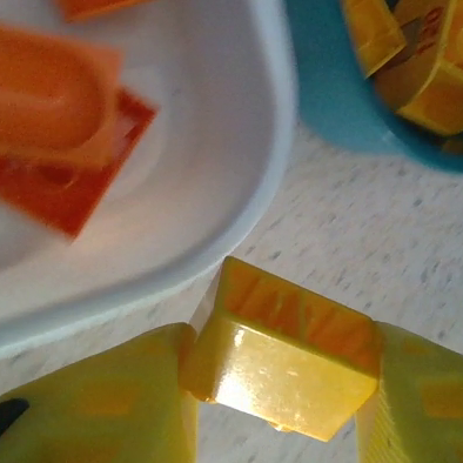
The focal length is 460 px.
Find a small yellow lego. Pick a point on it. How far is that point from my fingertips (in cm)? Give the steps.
Where the fingertips would meet: pixel (277, 353), depth ≈ 9.3 cm
Small yellow lego: pixel (283, 355), depth ≈ 7.6 cm
Forward = object depth − fingertip depth = 7.6 − 9.3 = -1.7 cm
Right of the fingertips ≈ 0.1 cm
Down from the fingertips ≈ -0.6 cm
Total distance = √(forward² + right² + down²) = √((-1.7)² + 0.1² + (-0.6)²) = 1.8 cm
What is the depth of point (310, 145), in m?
0.196
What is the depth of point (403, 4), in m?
0.196
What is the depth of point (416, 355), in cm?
7.6
